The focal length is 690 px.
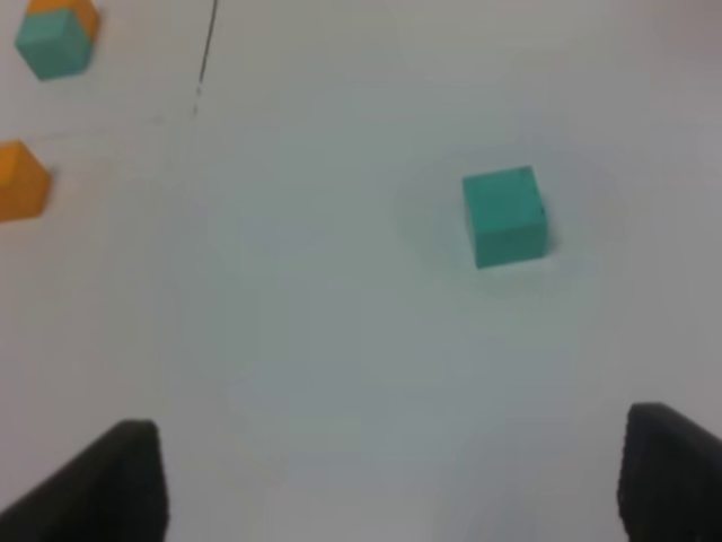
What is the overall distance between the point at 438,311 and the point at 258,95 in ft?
0.785

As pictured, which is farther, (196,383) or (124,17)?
(124,17)

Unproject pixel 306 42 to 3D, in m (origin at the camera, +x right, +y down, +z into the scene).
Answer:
(-0.046, -0.185, 0.556)

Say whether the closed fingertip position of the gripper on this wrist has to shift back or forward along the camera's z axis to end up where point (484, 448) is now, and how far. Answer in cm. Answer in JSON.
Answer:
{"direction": "forward", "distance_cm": 22.5}

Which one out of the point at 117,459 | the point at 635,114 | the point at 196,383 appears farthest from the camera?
the point at 635,114

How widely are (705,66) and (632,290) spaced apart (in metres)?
0.196

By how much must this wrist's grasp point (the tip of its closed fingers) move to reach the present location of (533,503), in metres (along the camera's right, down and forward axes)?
(0.078, 0.079, 0.208)

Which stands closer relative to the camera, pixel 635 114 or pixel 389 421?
pixel 389 421

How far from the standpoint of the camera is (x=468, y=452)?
346 millimetres

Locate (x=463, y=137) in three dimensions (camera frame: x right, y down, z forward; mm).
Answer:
(68, -92, 470)

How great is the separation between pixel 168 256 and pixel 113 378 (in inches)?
3.44

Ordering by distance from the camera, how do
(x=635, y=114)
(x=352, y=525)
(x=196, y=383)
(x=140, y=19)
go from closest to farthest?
(x=352, y=525), (x=196, y=383), (x=635, y=114), (x=140, y=19)

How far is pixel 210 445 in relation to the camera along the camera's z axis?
368 millimetres

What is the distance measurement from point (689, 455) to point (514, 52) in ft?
1.510

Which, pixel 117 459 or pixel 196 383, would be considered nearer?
pixel 117 459

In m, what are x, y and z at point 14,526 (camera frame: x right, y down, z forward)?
(-0.042, 0.031, 0.084)

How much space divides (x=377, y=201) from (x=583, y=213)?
129 millimetres

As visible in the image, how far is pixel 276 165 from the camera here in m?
0.481

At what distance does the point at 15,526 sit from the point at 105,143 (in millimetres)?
478

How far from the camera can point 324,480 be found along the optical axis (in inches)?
13.71

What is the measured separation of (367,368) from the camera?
38.0cm

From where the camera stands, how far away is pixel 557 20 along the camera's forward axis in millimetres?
525

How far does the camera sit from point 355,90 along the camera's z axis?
0.513 m

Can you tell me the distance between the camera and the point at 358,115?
0.498 meters

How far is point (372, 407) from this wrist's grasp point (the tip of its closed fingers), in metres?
0.250

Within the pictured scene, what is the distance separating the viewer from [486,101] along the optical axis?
1.599 ft

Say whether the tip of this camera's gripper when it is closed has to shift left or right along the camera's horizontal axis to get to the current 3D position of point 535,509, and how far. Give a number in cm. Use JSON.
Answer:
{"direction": "right", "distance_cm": 7.8}
